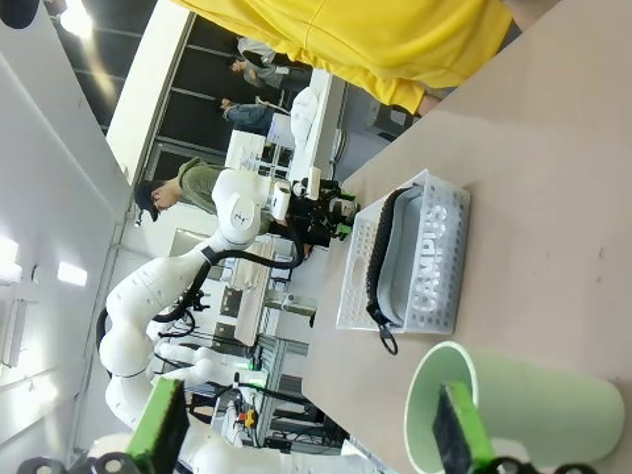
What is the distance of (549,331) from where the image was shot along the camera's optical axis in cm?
40.8

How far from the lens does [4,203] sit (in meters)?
2.60

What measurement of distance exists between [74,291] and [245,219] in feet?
12.86

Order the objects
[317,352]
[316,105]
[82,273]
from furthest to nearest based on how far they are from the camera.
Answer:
[82,273], [316,105], [317,352]

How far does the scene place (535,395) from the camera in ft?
0.88

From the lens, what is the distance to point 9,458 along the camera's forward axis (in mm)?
3026

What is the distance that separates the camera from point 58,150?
3280 millimetres

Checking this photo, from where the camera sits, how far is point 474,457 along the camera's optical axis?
0.319 ft

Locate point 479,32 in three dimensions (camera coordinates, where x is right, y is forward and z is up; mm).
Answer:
(273, 705, 335)

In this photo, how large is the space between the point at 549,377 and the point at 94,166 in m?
4.60

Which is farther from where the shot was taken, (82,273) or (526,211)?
(82,273)

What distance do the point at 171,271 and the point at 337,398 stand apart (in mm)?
458

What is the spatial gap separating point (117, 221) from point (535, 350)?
538.8cm

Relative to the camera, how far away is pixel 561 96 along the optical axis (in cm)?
45.8

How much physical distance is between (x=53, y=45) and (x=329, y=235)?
2703mm

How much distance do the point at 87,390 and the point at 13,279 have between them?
7.868 ft

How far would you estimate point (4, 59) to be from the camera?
2143mm

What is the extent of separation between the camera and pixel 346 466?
100.1 cm

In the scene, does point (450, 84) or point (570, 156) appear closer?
point (570, 156)

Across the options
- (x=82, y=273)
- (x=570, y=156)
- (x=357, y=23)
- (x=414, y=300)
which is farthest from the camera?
(x=82, y=273)

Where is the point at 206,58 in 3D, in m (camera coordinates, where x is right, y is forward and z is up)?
(-1.439, 5.938, 2.391)

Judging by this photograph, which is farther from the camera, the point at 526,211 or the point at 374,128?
the point at 374,128

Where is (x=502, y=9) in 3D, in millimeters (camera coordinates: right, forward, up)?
(308, 675, 368)
